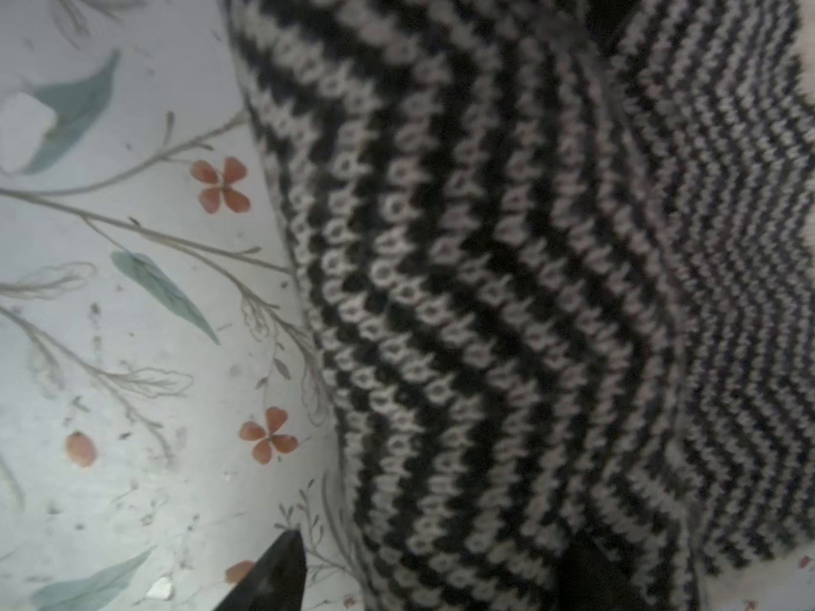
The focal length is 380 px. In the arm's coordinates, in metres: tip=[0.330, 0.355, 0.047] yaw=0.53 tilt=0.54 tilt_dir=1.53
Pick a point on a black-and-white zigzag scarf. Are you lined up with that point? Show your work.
Black-and-white zigzag scarf: pixel (600, 383)
Going straight down, the gripper lands at: (435, 557)
Error right in the image ≈ 0.026 m
Error up in the image ≈ 0.043 m
Image right, in the arm's axes = (cos(yaw), sin(yaw)) = (cos(0.53), sin(0.53)) = (0.863, 0.506)
Image up, in the arm's axes = (-sin(yaw), cos(yaw)) = (-0.506, 0.863)
Move = error right × image right + error up × image up = 0.026 × (0.863, 0.506) + 0.043 × (-0.506, 0.863) = (0.001, 0.050) m
New position = tip + move = (0.330, 0.355) + (0.001, 0.050) = (0.331, 0.405) m
Length of the move = √(0.001² + 0.050²) = 0.050 m
Lined up (within 0.02 m)? 0.050 ≥ 0.02, so no
